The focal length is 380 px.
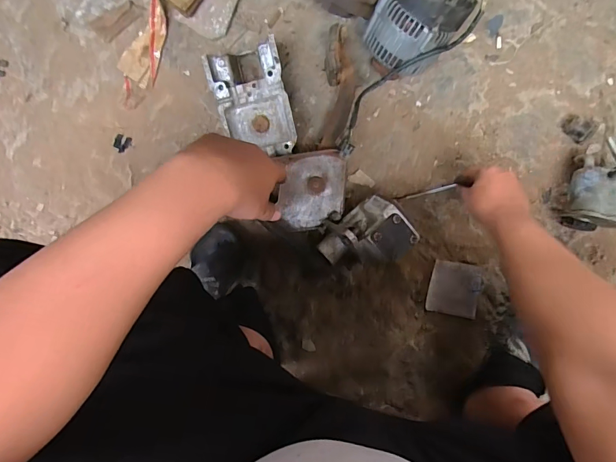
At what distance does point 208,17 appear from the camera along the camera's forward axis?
707 millimetres

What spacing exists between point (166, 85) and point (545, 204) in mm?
760

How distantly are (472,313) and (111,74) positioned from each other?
83.0 centimetres

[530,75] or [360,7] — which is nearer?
[360,7]

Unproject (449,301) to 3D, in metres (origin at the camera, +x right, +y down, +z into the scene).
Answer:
(0.266, 0.132, 0.711)

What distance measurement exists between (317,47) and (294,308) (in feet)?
1.648

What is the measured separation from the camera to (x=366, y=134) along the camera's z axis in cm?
72.9

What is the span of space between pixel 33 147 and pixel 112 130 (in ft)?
0.522

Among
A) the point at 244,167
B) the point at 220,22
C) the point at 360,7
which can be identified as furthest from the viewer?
the point at 220,22

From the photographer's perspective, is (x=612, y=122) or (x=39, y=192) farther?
(x=39, y=192)

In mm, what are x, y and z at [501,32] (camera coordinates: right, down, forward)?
(364, -375, 712)

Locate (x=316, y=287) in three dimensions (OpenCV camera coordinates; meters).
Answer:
(0.018, 0.111, 0.740)

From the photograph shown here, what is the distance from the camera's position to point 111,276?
0.250 metres

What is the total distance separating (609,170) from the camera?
610mm

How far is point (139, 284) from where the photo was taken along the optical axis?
0.267 m

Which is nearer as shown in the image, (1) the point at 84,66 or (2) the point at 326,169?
(2) the point at 326,169

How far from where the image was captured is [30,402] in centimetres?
22.3

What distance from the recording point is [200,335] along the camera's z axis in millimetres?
464

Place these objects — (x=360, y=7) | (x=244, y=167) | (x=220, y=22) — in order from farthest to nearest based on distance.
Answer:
(x=220, y=22)
(x=360, y=7)
(x=244, y=167)

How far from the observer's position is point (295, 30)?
0.726 metres

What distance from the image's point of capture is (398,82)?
0.720 metres

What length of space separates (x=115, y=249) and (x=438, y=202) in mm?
605

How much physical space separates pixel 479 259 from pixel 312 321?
342mm
